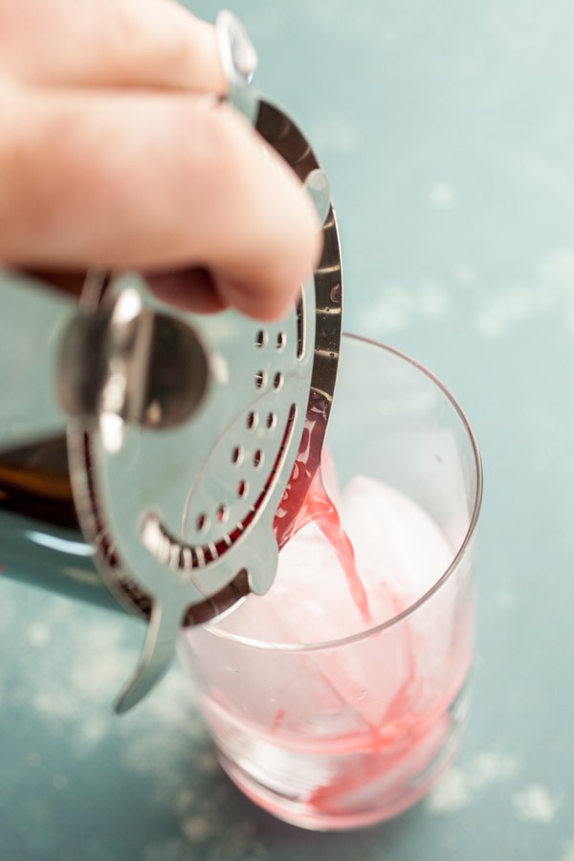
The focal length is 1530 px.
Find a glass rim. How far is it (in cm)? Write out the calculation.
Position in the image: (443, 576)
Endpoints: (317, 651), (457, 404)
Size in pixels = √((457 − 317)² + (651 − 404)²) = 284 px
Real size ≈ 6.1 cm
Distance from the camera = focal length × real size ÷ size in pixels = 1530 × 6.1 ÷ 284 = 32.9 cm
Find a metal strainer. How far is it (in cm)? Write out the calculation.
Position in the image: (201, 420)
Endpoints: (129, 707), (239, 28)
Size in pixels = √((239 − 129)² + (707 − 28)²) = 688 px
Real size ≈ 12.3 cm
Distance from the camera = focal length × real size ÷ size in pixels = 1530 × 12.3 ÷ 688 = 27.4 cm
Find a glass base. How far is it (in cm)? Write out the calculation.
Position in the image: (355, 778)
Endpoints: (250, 799), (456, 753)
Size in pixels = √((456 − 250)² + (799 − 753)²) = 211 px
Real size ≈ 5.2 cm
Distance from the camera = focal length × real size ÷ size in pixels = 1530 × 5.2 ÷ 211 = 37.7 cm
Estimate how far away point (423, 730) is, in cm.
36.6
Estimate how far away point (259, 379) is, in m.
0.292
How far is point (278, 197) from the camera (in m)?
0.252
